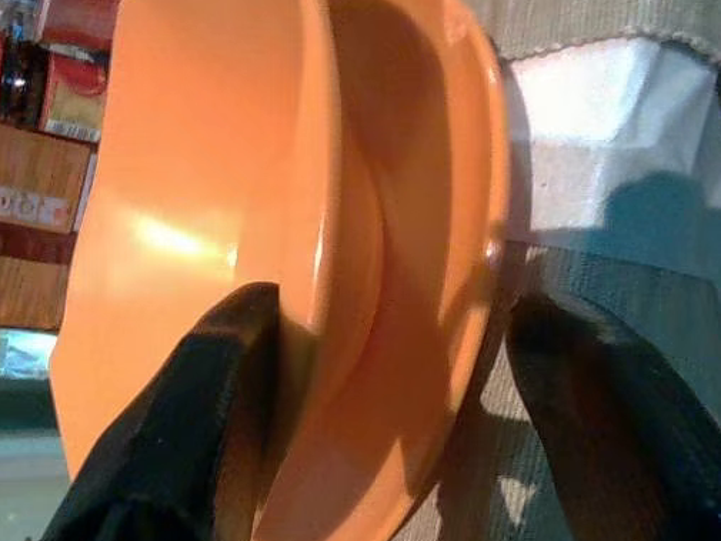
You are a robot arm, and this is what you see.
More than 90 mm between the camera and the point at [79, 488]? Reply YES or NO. NO.
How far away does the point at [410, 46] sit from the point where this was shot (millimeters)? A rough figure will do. 144
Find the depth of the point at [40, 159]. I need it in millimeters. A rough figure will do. 426
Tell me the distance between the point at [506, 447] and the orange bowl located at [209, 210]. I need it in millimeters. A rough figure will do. 140
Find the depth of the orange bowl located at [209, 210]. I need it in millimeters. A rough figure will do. 215
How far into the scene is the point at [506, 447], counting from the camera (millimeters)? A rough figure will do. 123
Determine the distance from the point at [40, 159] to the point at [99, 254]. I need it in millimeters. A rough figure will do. 249
